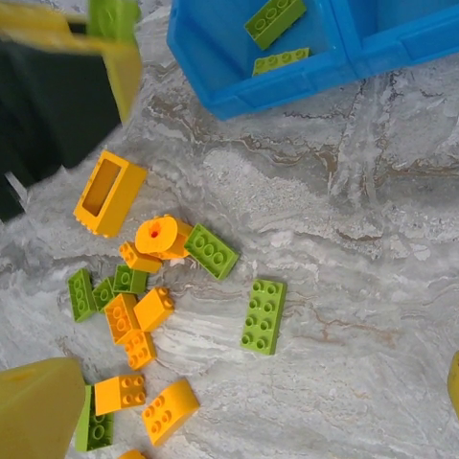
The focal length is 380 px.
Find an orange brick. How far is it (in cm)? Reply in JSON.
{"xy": [121, 392], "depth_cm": 37.5}
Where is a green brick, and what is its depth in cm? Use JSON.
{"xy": [213, 253], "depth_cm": 38.0}
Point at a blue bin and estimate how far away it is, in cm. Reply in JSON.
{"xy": [357, 37], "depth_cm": 29.1}
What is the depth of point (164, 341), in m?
0.401
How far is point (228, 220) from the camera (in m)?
0.397
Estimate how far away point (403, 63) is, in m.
0.307
